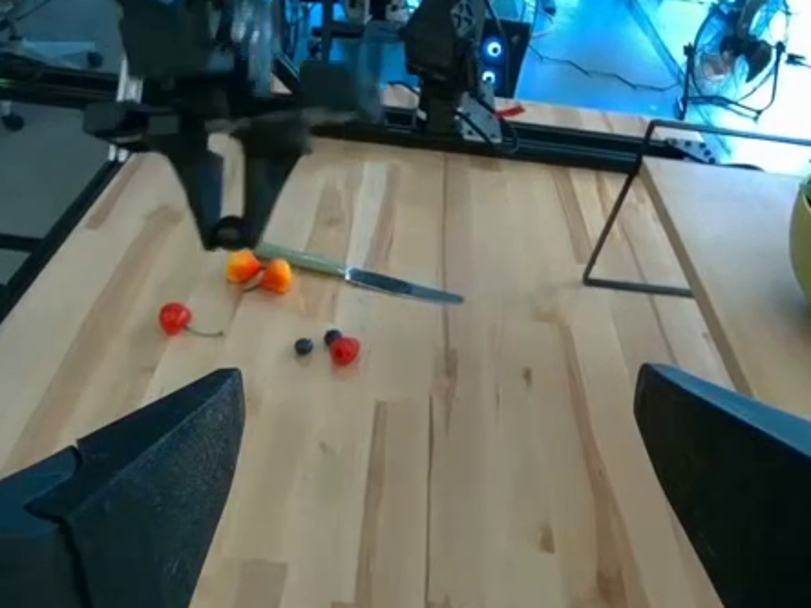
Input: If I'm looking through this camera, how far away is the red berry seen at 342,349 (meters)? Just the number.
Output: 0.489
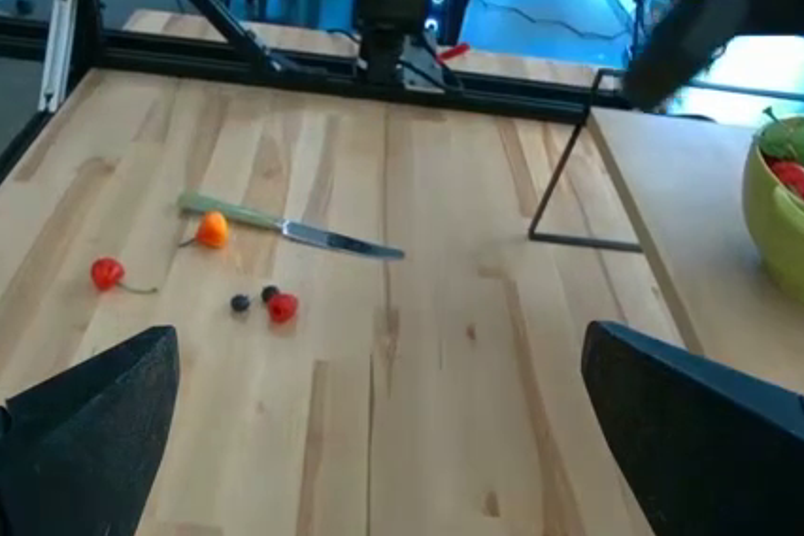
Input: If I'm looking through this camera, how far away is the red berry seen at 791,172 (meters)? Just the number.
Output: 0.333
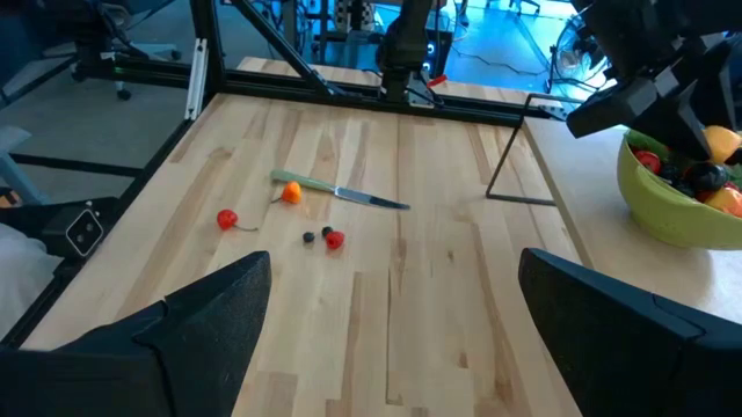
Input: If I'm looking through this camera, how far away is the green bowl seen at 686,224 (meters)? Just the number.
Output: 0.300
